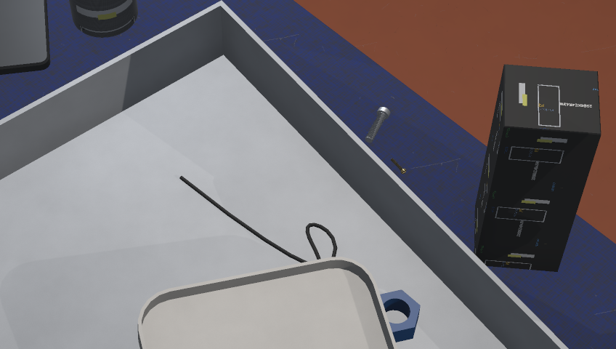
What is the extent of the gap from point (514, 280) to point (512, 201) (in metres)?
0.107

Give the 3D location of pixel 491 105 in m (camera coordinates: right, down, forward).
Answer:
(0.337, -0.126, 2.389)

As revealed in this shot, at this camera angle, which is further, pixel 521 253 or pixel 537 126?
pixel 521 253

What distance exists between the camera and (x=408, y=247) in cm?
118.3

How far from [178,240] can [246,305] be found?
0.122m

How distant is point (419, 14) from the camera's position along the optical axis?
2521 mm

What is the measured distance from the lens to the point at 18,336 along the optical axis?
3.689 ft

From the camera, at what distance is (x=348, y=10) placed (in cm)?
252.5

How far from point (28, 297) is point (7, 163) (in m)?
0.140

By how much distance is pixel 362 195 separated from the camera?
120.9 cm

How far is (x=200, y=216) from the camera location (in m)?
1.200

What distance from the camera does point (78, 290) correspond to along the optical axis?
3.779 feet

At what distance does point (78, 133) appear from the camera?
125.0cm

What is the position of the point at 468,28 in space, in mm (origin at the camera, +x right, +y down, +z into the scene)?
(308, -280, 2501)

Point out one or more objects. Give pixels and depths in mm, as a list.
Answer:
- nut (407, 308): 1130 mm
- bolt (378, 123): 1258 mm

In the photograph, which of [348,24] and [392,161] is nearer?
[392,161]

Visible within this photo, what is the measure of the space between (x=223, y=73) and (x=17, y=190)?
9.31 inches
